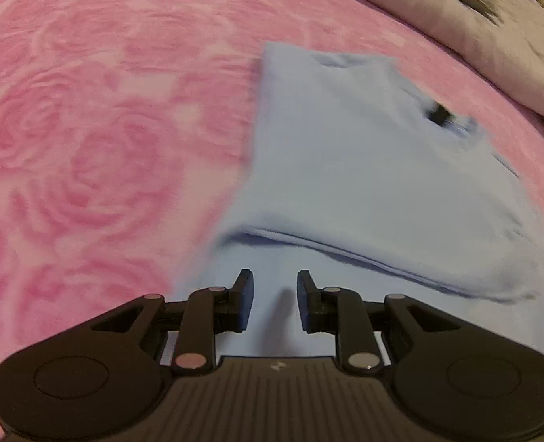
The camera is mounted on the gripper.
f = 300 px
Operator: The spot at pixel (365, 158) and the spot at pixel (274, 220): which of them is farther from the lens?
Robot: spot at pixel (365, 158)
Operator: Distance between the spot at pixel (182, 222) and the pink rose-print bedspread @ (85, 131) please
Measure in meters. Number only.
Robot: 0.114
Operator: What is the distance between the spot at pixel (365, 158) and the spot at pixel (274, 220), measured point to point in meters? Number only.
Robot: 0.119
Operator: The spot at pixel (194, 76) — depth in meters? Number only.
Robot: 0.242
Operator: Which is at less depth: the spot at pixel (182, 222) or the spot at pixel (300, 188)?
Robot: spot at pixel (182, 222)
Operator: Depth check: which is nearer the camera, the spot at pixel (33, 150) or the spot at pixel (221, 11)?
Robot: spot at pixel (33, 150)
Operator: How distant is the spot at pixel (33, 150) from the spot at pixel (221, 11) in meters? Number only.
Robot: 0.265
